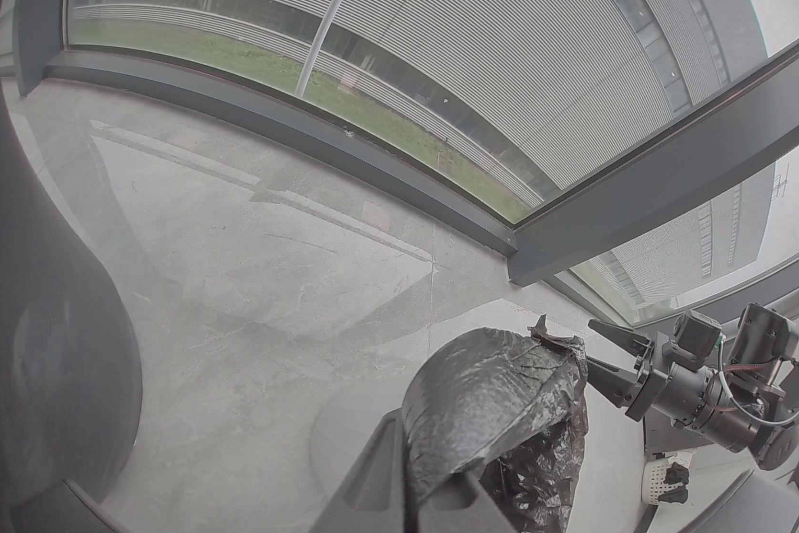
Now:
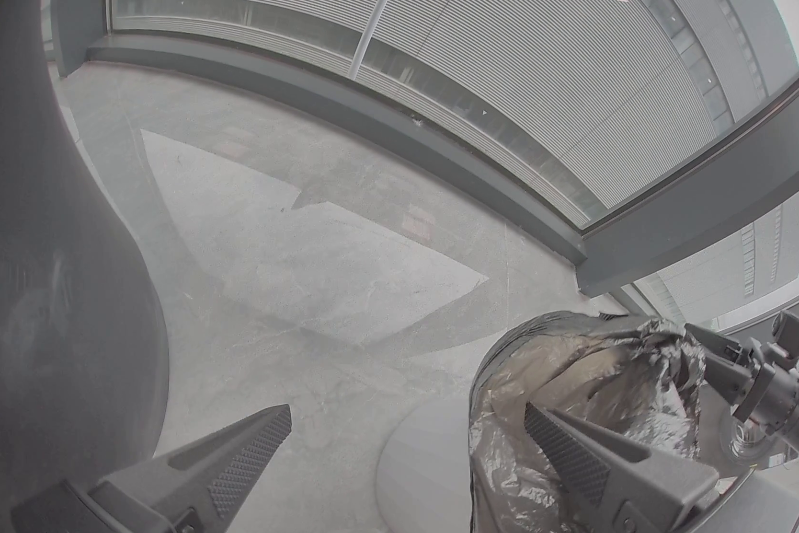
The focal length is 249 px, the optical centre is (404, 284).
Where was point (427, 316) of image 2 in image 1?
[352, 313]
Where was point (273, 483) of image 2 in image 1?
[229, 456]
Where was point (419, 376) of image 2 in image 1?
[345, 364]
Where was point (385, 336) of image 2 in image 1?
[314, 332]
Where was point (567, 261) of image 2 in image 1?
[498, 254]
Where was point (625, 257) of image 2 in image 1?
[552, 251]
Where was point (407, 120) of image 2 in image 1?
[340, 132]
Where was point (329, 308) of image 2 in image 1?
[266, 311]
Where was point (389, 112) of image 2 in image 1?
[323, 125]
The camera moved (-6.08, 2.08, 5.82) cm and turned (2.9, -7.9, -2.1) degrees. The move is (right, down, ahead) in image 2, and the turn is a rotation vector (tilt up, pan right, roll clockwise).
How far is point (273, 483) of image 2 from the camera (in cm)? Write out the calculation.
In image 1: (229, 456)
Lens distortion: too large to triangulate
Depth ≈ 18.0 cm
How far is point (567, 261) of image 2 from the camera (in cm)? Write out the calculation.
In image 1: (498, 254)
Lens distortion: too large to triangulate
Depth ≈ 57.2 cm
